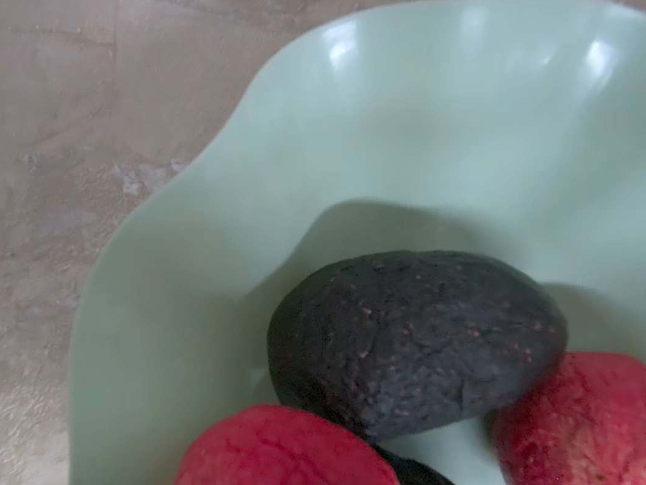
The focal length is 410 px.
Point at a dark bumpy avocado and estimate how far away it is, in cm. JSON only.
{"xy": [410, 340], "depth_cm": 11.1}
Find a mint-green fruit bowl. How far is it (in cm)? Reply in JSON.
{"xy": [545, 130], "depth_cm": 12.5}
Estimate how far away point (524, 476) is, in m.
0.130
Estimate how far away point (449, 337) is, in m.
0.112
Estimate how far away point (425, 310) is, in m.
0.112
